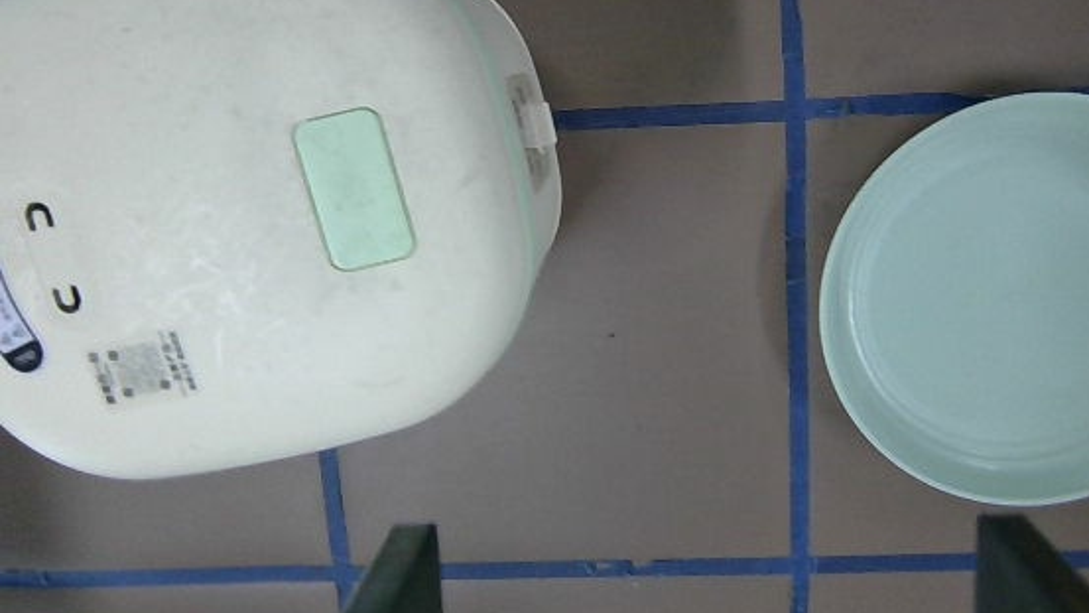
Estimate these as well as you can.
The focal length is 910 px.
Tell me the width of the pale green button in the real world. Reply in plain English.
Just about 1.0 in.
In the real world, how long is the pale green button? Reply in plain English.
I'd say 1.8 in.
